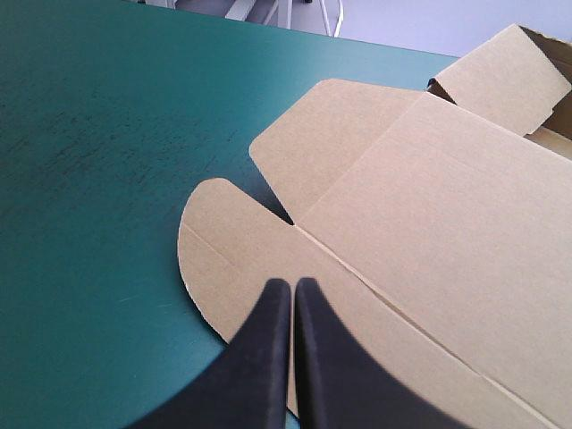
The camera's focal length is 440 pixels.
The Euclidean distance from the spot at <130, 232> to the lid @ <429, 206> measures 254 mm.
The estimated depth of the lid @ <429, 206> from the camera is 344 mm.
The nearer to the camera, of the spot at <513, 297> and the spot at <202, 273>, is the spot at <513, 297>.
The distance between the camera and the spot at <296, 96> comes out to 572 mm.
The z-distance from the camera to the spot at <96, 43> is 633 mm.
The spot at <505, 71> sits 458 mm from the camera.
The range from the camera to the spot at <130, 232> is 390 mm.
